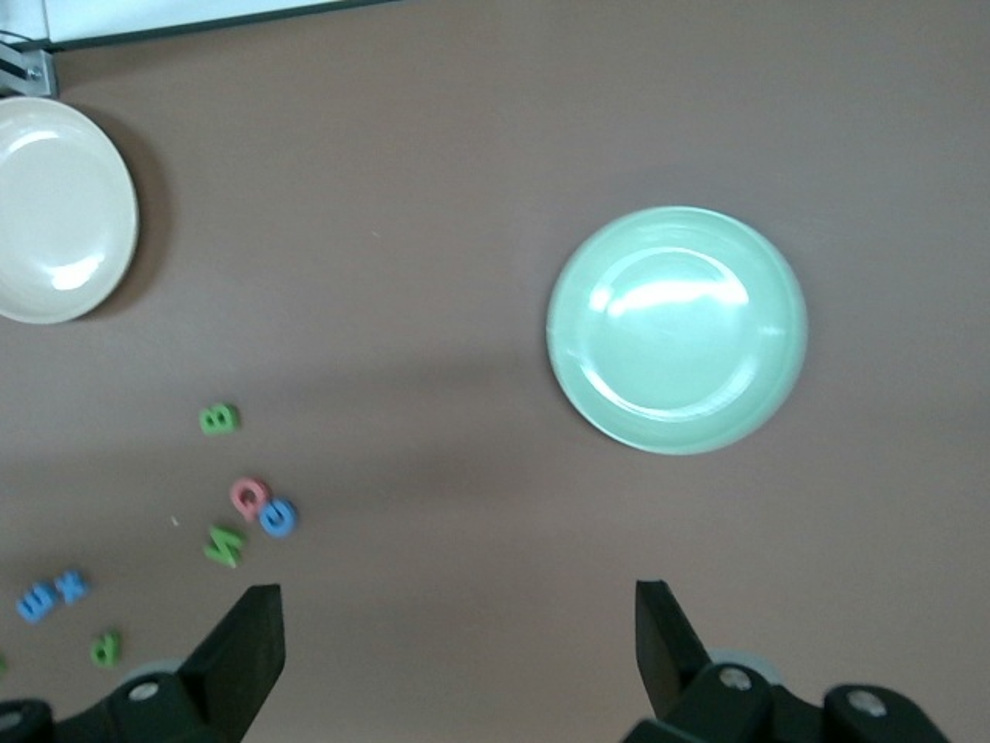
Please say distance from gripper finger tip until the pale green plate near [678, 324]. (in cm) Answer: The distance from the fingertips to the pale green plate near [678, 324] is 38.1 cm.
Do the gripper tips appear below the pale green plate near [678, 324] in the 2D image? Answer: Yes.
